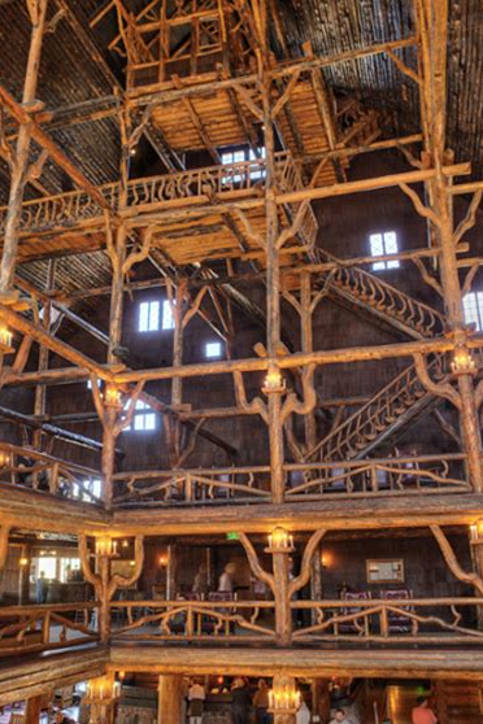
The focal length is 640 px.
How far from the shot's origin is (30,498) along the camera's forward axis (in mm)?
10476

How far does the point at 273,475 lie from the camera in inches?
494

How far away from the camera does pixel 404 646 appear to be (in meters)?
11.8

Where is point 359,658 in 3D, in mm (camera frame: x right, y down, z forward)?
(2037, 5139, 11093)

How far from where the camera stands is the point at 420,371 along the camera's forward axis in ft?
40.6

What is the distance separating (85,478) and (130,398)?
11860 millimetres

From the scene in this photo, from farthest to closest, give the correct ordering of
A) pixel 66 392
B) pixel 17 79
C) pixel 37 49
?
pixel 66 392
pixel 17 79
pixel 37 49

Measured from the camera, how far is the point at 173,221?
16021 mm

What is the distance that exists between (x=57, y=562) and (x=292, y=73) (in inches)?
750

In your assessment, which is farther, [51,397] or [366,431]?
[51,397]

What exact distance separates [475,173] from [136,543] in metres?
15.5

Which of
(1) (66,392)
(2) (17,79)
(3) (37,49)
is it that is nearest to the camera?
(3) (37,49)

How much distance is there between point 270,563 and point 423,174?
1329 centimetres

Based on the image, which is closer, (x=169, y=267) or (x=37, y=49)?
(x=37, y=49)

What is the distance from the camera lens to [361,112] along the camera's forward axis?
2153 centimetres

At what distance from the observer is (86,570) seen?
41.0ft

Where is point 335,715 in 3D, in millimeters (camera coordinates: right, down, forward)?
(1854, 6963, 12617)

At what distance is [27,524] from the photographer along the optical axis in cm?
1047

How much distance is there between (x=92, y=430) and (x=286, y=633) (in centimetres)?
1536

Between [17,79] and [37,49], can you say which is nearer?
[37,49]

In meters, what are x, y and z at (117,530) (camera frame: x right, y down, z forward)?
(-2.55, 3.45, 13.19)

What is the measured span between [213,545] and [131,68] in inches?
589

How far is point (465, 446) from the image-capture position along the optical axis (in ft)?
39.2
